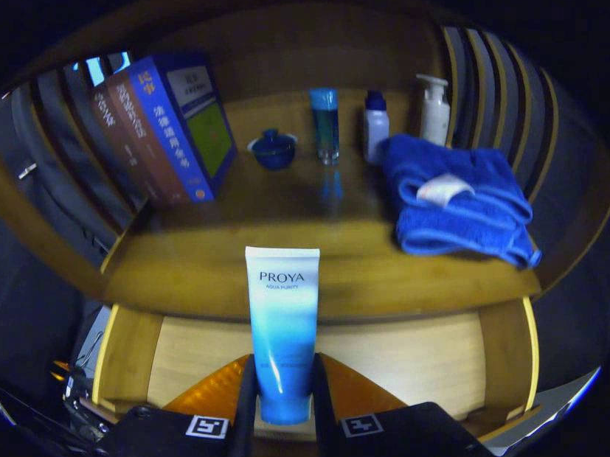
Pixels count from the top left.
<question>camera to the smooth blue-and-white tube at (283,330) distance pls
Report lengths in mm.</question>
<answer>Somewhere near 116 millimeters.</answer>
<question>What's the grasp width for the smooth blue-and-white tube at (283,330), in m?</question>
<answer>Looks like 0.03 meters.</answer>
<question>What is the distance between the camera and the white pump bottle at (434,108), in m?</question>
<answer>Its depth is about 0.23 meters.</answer>
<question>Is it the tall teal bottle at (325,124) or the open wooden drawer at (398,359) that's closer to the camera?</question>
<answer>The open wooden drawer is the nearer one.</answer>
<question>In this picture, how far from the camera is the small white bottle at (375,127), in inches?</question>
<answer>It's 11 inches away.</answer>
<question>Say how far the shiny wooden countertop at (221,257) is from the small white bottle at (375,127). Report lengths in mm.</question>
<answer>Straight line: 283 millimeters.</answer>
